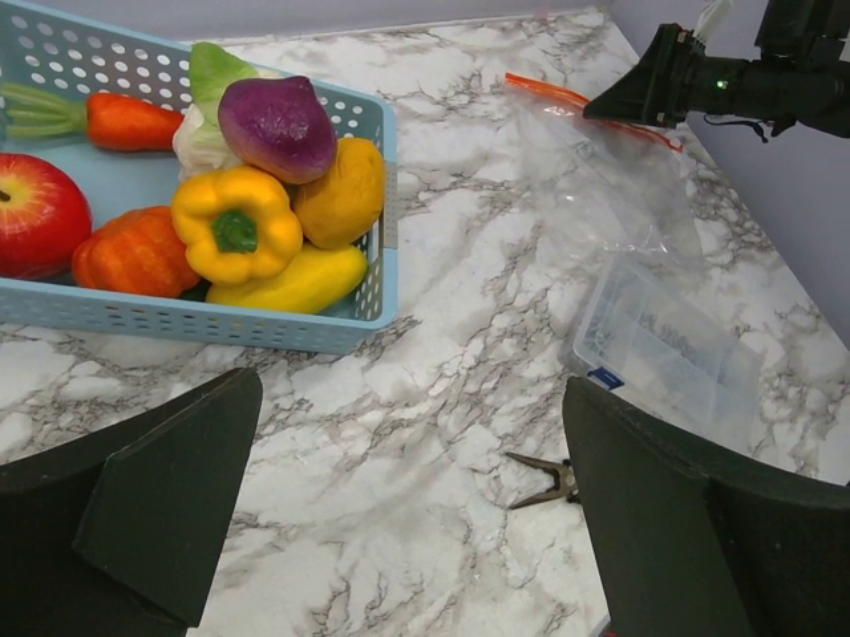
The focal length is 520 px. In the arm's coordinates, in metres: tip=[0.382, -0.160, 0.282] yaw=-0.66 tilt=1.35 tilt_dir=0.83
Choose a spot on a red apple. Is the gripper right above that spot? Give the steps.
Red apple: pixel (33, 212)
Going straight down, the gripper lands at: (287, 505)
Offset right in the picture ≈ -0.180 m
Offset up in the picture ≈ 0.150 m
Picture right, in the arm's axes = (cos(yaw), sin(yaw)) = (cos(-0.66), sin(-0.66)) = (0.790, -0.613)
Picture up, in the arm's axes = (-sin(yaw), cos(yaw)) = (0.613, 0.790)
Move = offset right × picture right + offset up × picture up = -0.180 × (0.790, -0.613) + 0.150 × (0.613, 0.790) = (-0.050, 0.229) m
Goal = tip + move = (0.382, -0.160) + (-0.050, 0.229) = (0.332, 0.069) m
Distance to move = √((-0.050)² + 0.229²) = 0.234 m
Lined up (within 0.02 m)? 0.234 ≥ 0.02, so no
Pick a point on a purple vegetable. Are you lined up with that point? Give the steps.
Purple vegetable: pixel (276, 126)
Going straight down, the gripper lands at: (287, 505)
Offset right in the picture ≈ -0.050 m
Offset up in the picture ≈ 0.189 m
Picture right, in the arm's axes = (cos(yaw), sin(yaw)) = (cos(-0.66), sin(-0.66)) = (0.790, -0.613)
Picture up, in the arm's axes = (-sin(yaw), cos(yaw)) = (0.613, 0.790)
Move = offset right × picture right + offset up × picture up = -0.050 × (0.790, -0.613) + 0.189 × (0.613, 0.790) = (0.076, 0.180) m
Goal = tip + move = (0.382, -0.160) + (0.076, 0.180) = (0.458, 0.020) m
Distance to move = √(0.076² + 0.180²) = 0.195 m
Lined up (within 0.02 m)? 0.195 ≥ 0.02, so no
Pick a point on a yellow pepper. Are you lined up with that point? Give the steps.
Yellow pepper: pixel (237, 226)
Going straight down, the gripper lands at: (287, 505)
Offset right in the picture ≈ -0.063 m
Offset up in the picture ≈ 0.143 m
Picture right, in the arm's axes = (cos(yaw), sin(yaw)) = (cos(-0.66), sin(-0.66)) = (0.790, -0.613)
Picture up, in the arm's axes = (-sin(yaw), cos(yaw)) = (0.613, 0.790)
Move = offset right × picture right + offset up × picture up = -0.063 × (0.790, -0.613) + 0.143 × (0.613, 0.790) = (0.038, 0.152) m
Goal = tip + move = (0.382, -0.160) + (0.038, 0.152) = (0.420, -0.008) m
Distance to move = √(0.038² + 0.152²) = 0.157 m
Lined up (within 0.02 m)? 0.157 ≥ 0.02, so no
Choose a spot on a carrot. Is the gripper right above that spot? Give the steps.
Carrot: pixel (126, 122)
Going straight down, the gripper lands at: (287, 505)
Offset right in the picture ≈ -0.160 m
Offset up in the picture ≈ 0.261 m
Picture right, in the arm's axes = (cos(yaw), sin(yaw)) = (cos(-0.66), sin(-0.66)) = (0.790, -0.613)
Picture up, in the arm's axes = (-sin(yaw), cos(yaw)) = (0.613, 0.790)
Move = offset right × picture right + offset up × picture up = -0.160 × (0.790, -0.613) + 0.261 × (0.613, 0.790) = (0.034, 0.304) m
Goal = tip + move = (0.382, -0.160) + (0.034, 0.304) = (0.416, 0.144) m
Distance to move = √(0.034² + 0.304²) = 0.306 m
Lined up (within 0.02 m)? 0.306 ≥ 0.02, so no
